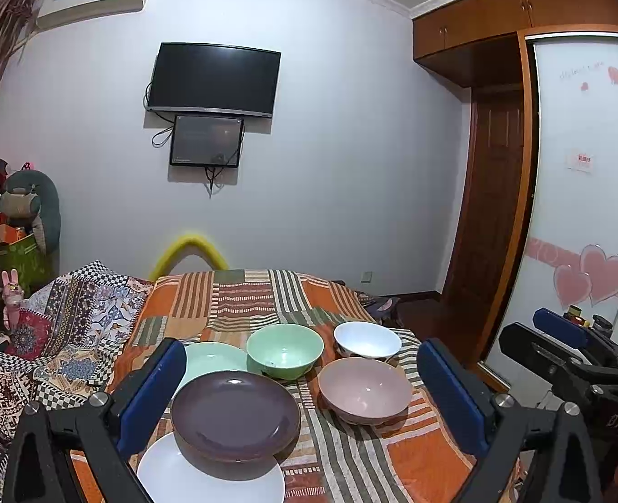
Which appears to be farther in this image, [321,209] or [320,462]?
[321,209]

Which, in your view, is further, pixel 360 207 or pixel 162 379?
pixel 360 207

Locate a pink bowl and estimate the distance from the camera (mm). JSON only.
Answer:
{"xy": [364, 390], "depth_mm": 447}

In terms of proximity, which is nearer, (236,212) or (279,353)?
(279,353)

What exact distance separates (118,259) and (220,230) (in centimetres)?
68.3

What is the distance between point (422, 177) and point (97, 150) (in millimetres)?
2285

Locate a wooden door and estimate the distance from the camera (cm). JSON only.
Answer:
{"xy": [490, 203], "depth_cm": 187.4}

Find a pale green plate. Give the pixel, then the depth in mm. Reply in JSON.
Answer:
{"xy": [211, 360], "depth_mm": 497}

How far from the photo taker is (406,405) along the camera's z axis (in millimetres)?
364

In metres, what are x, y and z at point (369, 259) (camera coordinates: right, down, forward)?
(0.462, 0.057, 2.087)

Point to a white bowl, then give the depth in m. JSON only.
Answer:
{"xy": [366, 339], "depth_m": 0.594}

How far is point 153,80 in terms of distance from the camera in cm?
115.9

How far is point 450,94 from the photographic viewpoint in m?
1.946

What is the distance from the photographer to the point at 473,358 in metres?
1.349

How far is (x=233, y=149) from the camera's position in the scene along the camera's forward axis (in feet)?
4.740

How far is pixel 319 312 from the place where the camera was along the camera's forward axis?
773mm

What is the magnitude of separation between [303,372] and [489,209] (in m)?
2.110

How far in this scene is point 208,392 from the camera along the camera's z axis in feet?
1.283

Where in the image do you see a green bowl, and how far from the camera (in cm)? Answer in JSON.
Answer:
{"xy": [284, 351], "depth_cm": 54.0}

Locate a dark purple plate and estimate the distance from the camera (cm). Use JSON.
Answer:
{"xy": [236, 414], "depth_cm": 36.3}

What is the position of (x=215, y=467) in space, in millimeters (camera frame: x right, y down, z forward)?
(-127, 295, 283)

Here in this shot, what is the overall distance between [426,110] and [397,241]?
1.099m

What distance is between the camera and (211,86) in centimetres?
129.2
